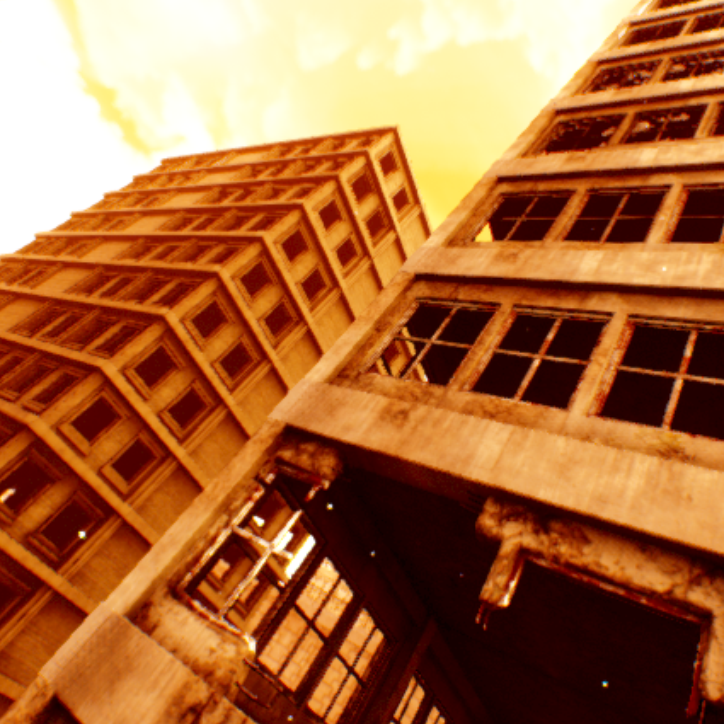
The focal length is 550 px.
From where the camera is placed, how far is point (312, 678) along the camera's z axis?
750cm

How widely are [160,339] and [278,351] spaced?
20.1ft

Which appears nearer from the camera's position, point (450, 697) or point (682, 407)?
point (682, 407)

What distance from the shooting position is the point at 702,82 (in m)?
9.37

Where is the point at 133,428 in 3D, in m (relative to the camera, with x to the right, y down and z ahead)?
(-8.99, 2.55, 22.69)

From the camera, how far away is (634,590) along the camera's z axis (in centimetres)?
384

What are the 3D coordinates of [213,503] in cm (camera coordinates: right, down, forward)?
(-150, 143, 585)

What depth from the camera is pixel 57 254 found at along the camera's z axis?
36.4 metres

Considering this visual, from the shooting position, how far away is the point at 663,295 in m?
5.82

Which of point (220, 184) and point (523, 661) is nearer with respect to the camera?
point (523, 661)

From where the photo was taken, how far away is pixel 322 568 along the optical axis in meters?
70.4

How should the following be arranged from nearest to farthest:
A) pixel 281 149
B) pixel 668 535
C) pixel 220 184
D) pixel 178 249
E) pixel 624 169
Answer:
pixel 668 535, pixel 624 169, pixel 178 249, pixel 220 184, pixel 281 149

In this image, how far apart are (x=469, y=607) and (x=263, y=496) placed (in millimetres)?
3793

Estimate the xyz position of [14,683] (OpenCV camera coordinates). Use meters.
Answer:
(-11.85, 10.97, 20.54)

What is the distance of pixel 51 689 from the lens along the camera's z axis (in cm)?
492

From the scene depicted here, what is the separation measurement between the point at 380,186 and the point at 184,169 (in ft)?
60.6

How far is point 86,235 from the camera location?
3664 centimetres

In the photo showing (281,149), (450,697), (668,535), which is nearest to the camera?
(668,535)

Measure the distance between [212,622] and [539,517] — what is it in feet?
9.71

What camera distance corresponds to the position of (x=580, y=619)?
6.23 m

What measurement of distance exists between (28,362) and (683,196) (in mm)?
25031

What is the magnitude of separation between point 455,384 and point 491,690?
7.65m

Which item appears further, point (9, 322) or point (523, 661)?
point (9, 322)
